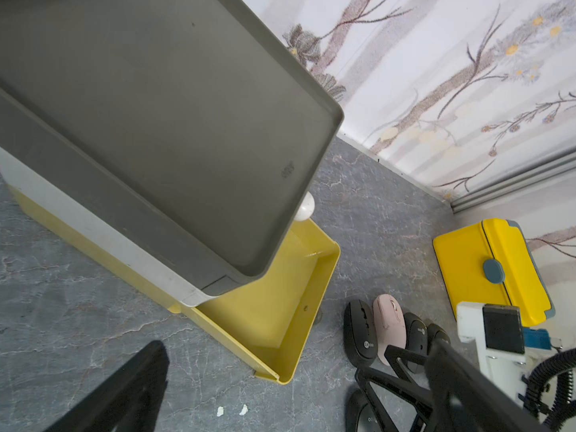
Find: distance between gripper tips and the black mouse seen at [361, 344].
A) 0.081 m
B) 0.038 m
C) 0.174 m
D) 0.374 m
D
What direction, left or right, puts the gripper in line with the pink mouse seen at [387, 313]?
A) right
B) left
A
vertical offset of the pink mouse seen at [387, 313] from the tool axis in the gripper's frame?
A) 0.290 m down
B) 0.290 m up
A
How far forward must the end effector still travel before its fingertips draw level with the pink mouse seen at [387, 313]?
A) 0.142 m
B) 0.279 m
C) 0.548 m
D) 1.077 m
B
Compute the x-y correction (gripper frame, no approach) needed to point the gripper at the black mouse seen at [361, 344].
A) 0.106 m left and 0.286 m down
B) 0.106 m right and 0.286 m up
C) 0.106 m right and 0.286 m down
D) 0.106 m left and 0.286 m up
C
